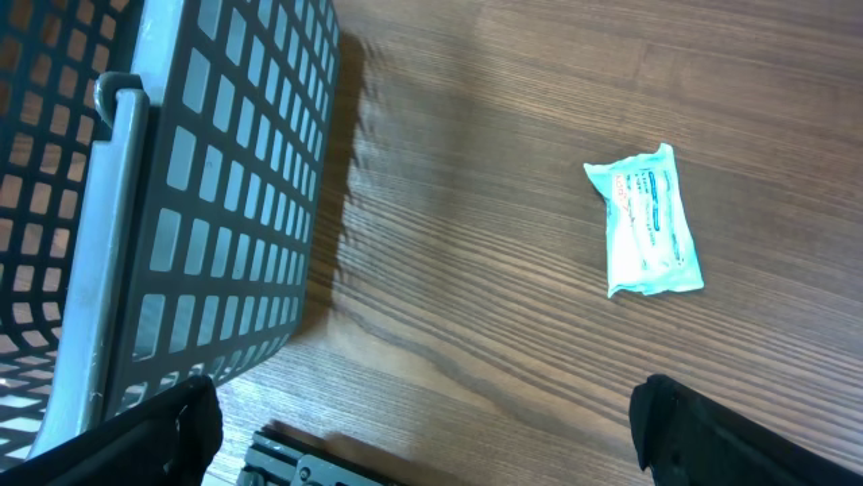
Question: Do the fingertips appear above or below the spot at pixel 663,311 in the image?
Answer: The fingertips appear below the spot at pixel 663,311 in the image.

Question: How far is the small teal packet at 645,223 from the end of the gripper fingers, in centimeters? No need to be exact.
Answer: The Euclidean distance from the gripper fingertips to the small teal packet at 645,223 is 32cm.

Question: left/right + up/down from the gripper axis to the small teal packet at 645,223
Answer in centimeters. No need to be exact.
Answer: Aligning the claw with the small teal packet at 645,223 in the gripper's frame takes 17cm right and 7cm down.

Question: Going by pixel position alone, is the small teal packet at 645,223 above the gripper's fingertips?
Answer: Yes.

